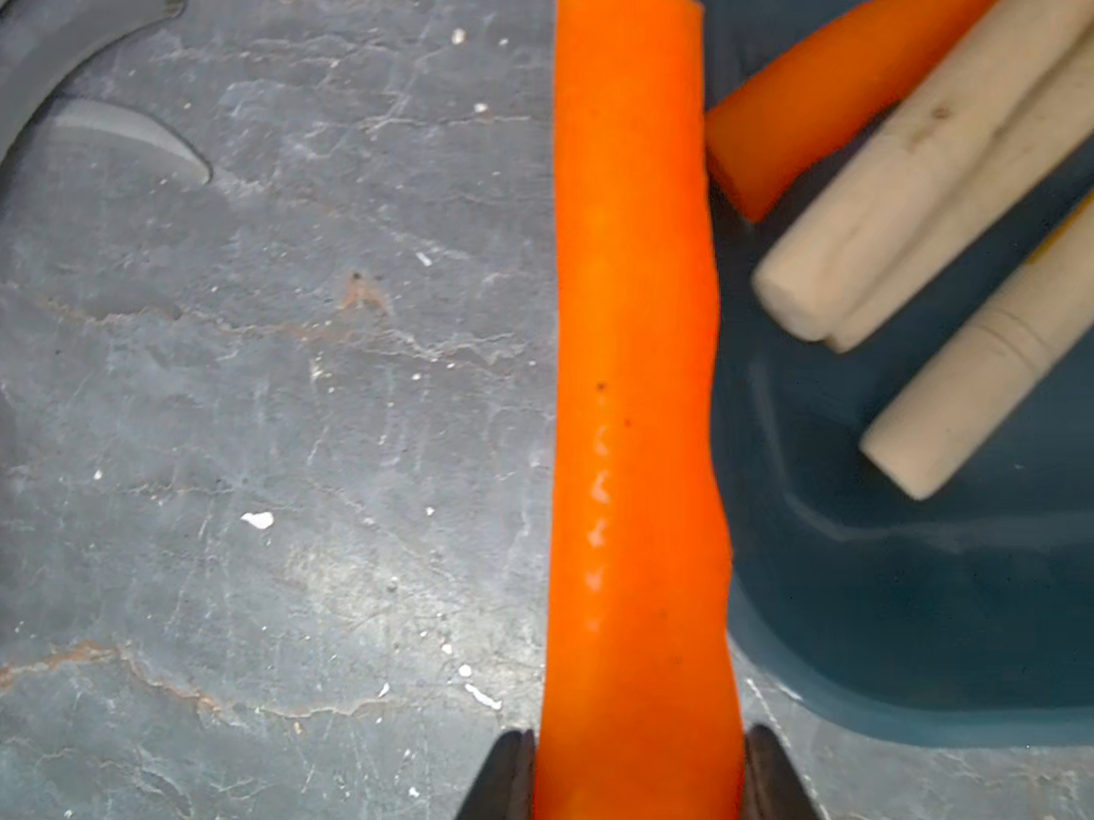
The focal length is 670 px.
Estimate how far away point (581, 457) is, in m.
0.080
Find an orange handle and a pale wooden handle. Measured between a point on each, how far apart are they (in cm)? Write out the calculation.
Orange handle: at (854, 69), depth ≈ 18.6 cm
Pale wooden handle: at (867, 214), depth ≈ 15.6 cm
Gap across the image ≈ 4.5 cm
Depth gap = 18.6 - 15.6 = 3.0 cm
Total distance = √(gap across the image² + depth gap²) = √(4.5² + 3.0²) = 5.4 cm
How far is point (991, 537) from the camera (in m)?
0.199
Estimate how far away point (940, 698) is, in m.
0.143
